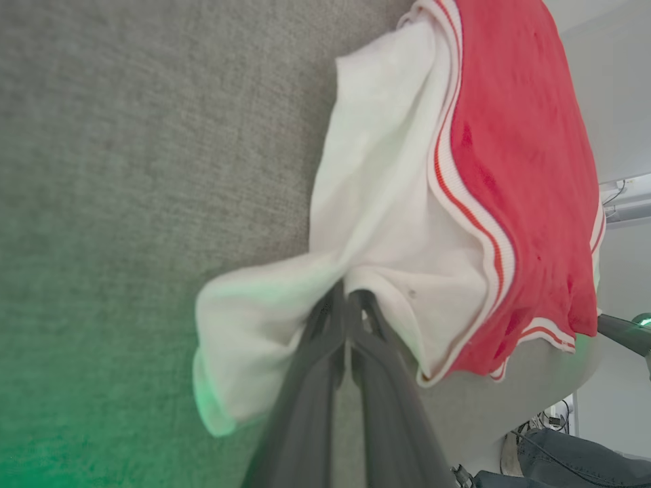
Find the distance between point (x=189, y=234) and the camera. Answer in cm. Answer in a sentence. From where the picture was taken, point (x=189, y=234) is about 8.8 cm away.
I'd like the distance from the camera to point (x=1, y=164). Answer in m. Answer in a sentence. The z-distance from the camera to point (x=1, y=164) is 0.066 m.
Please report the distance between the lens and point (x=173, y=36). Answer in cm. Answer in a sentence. In this image, the depth of point (x=173, y=36) is roughly 8.5 cm.
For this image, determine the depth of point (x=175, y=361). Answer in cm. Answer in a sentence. In camera coordinates, point (x=175, y=361) has a depth of 8.0 cm.
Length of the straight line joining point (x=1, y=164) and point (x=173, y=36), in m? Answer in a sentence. A straight line from point (x=1, y=164) to point (x=173, y=36) would be 0.048 m long.
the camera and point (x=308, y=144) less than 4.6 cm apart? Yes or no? No
